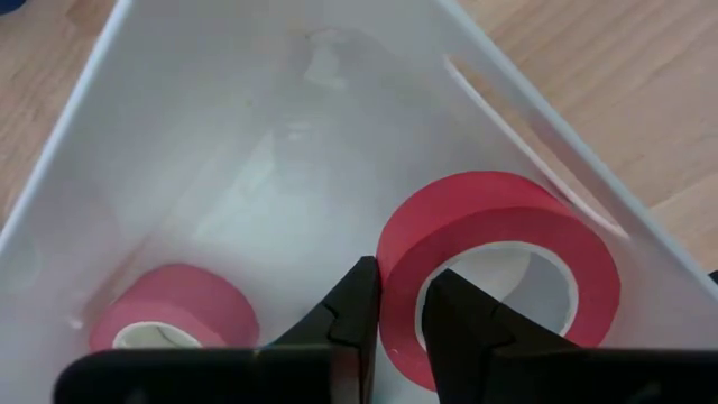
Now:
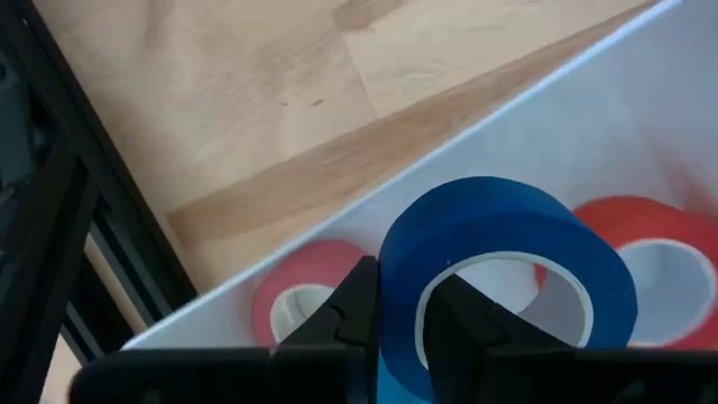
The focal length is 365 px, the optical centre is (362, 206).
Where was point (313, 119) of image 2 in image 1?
[105, 140]
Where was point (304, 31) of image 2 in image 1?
[50, 48]
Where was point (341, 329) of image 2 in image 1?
on the gripper
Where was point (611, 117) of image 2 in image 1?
[386, 54]
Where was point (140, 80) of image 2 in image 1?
out of view
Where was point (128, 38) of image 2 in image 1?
out of view
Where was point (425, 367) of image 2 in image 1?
on the gripper
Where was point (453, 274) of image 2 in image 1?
on the gripper
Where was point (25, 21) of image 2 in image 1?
out of view
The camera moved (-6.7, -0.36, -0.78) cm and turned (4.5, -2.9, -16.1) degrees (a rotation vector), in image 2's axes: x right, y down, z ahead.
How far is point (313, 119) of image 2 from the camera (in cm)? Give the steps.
Same point in image 1: (105, 140)
Lens distortion: small
Corrected for the turn = (105, 140) rotated by (-4.5, 2.9, 16.1) degrees = (158, 108)
Parallax in x = 158 - 313 = -155 px
Pixels from centre = 158 - 362 = -204 px
Depth = (focal length × move right - pixels from centre × move ahead) / parallax = (365 × (-6.7) - (-204) × (-0.78)) / (-155) = (-2445.5 - 159.12) / (-155) = -2604.62 / (-155) = 16.8 cm
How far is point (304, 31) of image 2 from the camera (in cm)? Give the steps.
Same point in image 1: (50, 48)
Lens distortion: small
Corrected for the turn = (50, 48) rotated by (-4.5, 2.9, 16.1) degrees = (138, 15)
Parallax in x = 138 - 304 = -166 px
Pixels from centre = 138 - 362 = -224 px
Depth = (focal length × move right - pixels from centre × move ahead) / parallax = (365 × (-6.7) - (-224) × (-0.78)) / (-166) = (-2445.5 - 174.72) / (-166) = -2620.22 / (-166) = 15.8 cm
